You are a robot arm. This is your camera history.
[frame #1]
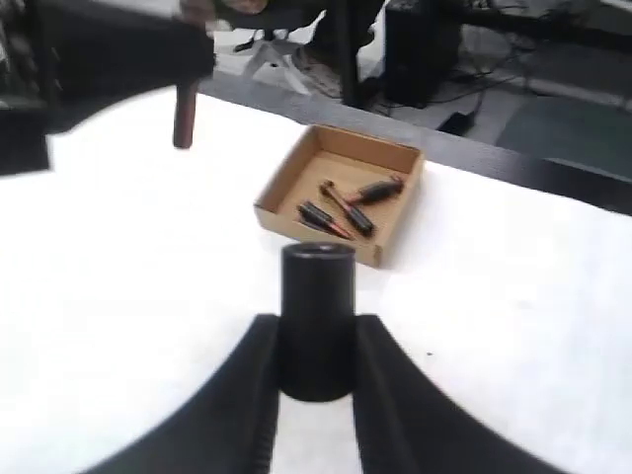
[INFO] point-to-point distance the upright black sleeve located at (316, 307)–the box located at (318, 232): 41.1 centimetres
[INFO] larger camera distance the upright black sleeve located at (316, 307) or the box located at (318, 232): the box
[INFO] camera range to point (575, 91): 183.7 centimetres
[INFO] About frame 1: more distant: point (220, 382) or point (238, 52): point (238, 52)
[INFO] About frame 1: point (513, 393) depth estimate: 42.2 centimetres
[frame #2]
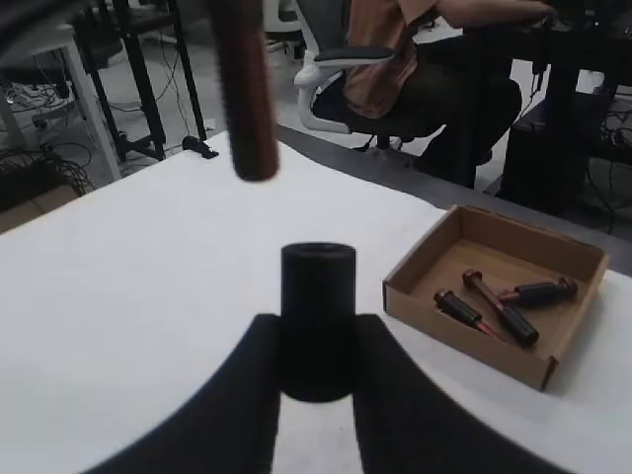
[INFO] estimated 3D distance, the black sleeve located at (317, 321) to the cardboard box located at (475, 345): 33.6 centimetres
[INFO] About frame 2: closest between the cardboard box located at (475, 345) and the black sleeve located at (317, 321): the black sleeve
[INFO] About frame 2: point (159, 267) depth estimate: 55.3 centimetres
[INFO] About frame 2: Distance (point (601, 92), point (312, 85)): 107.7 centimetres
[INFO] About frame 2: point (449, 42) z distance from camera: 150.4 centimetres
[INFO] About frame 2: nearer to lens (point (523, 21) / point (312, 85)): point (523, 21)
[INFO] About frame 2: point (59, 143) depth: 261.1 centimetres
